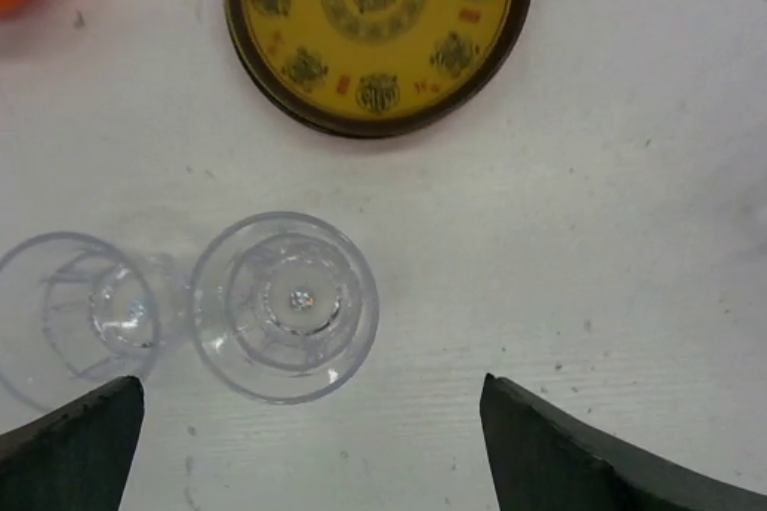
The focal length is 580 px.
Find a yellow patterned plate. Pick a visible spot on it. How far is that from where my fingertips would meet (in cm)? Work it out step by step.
Where the fingertips would meet: at (306, 418), depth ~ 14.8 cm
Yellow patterned plate: at (366, 51), depth ~ 29.9 cm
Ahead = object depth - fingertip depth = 29.9 - 14.8 = 15.1 cm
Right of the fingertips ~ 2.3 cm
Down from the fingertips ~ -16.6 cm
Total distance = sqrt(ahead**2 + right**2 + down**2) = sqrt(15.1**2 + 2.3**2 + (-16.6)**2) = 22.6 cm
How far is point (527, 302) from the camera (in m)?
0.329
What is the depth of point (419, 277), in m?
0.331
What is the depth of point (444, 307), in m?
0.332
